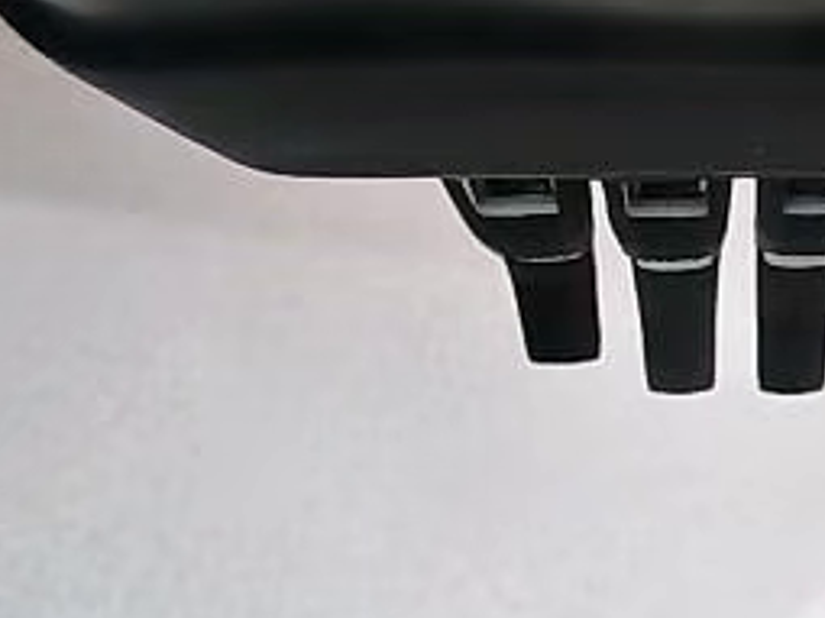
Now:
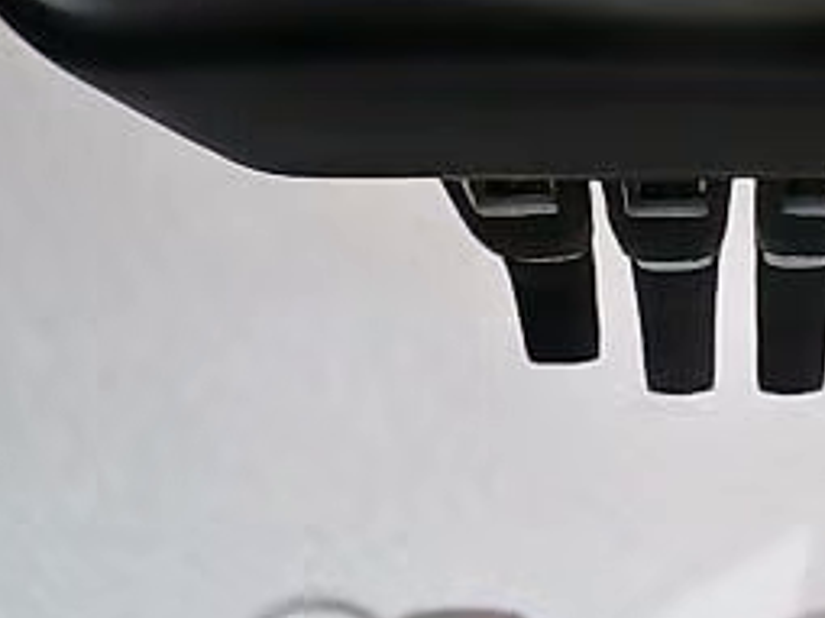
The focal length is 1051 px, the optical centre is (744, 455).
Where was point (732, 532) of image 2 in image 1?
[768, 597]
